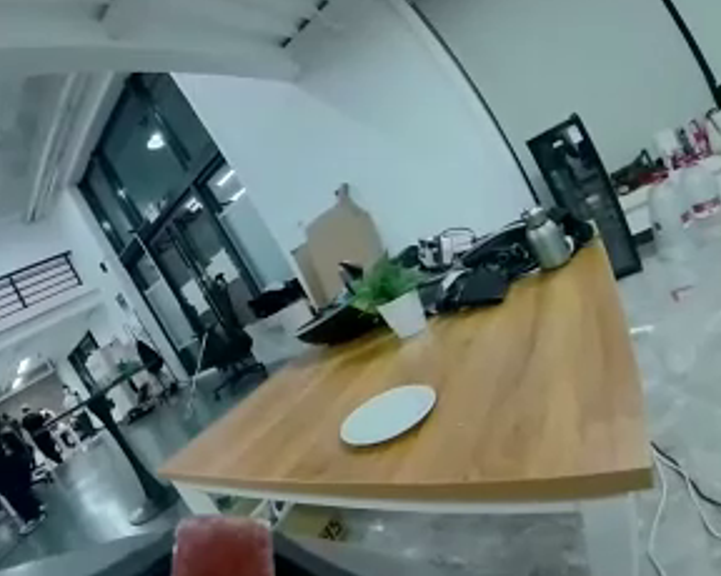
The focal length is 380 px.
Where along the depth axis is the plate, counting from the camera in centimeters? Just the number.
57
